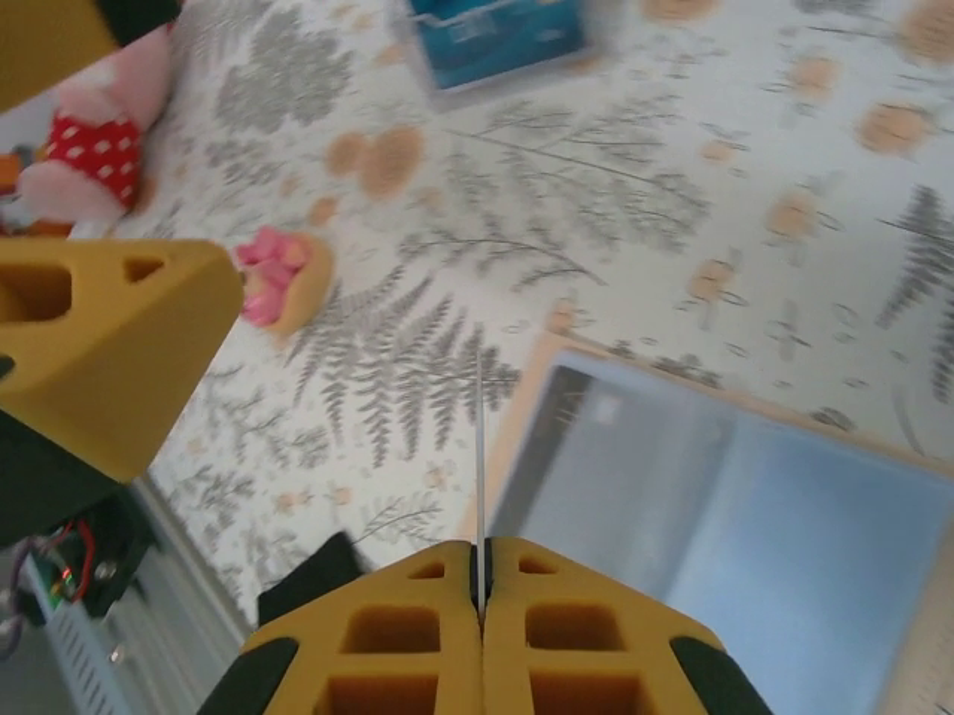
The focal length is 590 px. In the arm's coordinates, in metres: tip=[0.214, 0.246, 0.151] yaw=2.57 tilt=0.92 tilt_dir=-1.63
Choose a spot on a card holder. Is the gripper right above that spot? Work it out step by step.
Card holder: pixel (746, 492)
Spot straight below the gripper: (690, 555)
Offset right in the picture ≈ 0.020 m
Offset up in the picture ≈ 0.020 m
Picture right, in the arm's axes = (cos(yaw), sin(yaw)) = (cos(2.57), sin(2.57)) = (-0.841, 0.541)
Picture up, in the arm's axes = (-sin(yaw), cos(yaw)) = (-0.541, -0.841)
Move = offset right × picture right + offset up × picture up = 0.020 × (-0.841, 0.541) + 0.020 × (-0.541, -0.841) = (-0.028, -0.006) m
Goal = tip + move = (0.214, 0.246) + (-0.028, -0.006) = (0.186, 0.240) m
Length of the move = √((-0.028)² + (-0.006)²) = 0.029 m
Lined up (within 0.02 m)? 0.029 ≥ 0.02, so no
